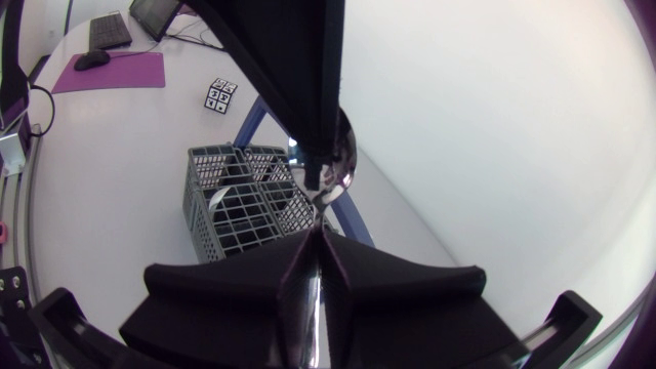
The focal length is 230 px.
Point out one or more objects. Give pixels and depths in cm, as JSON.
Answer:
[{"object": "spoon", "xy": [330, 173], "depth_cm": 9.9}]

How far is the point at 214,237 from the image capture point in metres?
0.203

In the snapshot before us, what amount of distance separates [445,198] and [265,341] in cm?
72.1

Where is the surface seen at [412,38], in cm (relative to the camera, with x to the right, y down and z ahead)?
(29.6, -42.4, 60.5)

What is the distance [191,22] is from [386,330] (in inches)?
56.41

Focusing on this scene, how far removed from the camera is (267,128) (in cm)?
58.8

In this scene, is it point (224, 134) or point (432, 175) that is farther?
point (432, 175)

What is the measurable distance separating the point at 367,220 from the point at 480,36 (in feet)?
2.040

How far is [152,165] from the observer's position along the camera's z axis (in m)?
0.332

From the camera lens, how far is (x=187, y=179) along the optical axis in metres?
0.270

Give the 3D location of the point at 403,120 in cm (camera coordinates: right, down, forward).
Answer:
(26.6, -16.4, 68.6)

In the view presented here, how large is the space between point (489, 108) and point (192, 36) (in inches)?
45.55

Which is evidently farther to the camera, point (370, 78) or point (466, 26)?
point (370, 78)

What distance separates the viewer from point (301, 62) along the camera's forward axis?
8.0 centimetres

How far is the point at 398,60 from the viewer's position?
0.655 meters

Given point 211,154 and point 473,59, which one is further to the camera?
point 473,59

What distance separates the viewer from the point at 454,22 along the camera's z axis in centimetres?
50.3

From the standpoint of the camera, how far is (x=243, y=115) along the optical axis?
57.6 centimetres
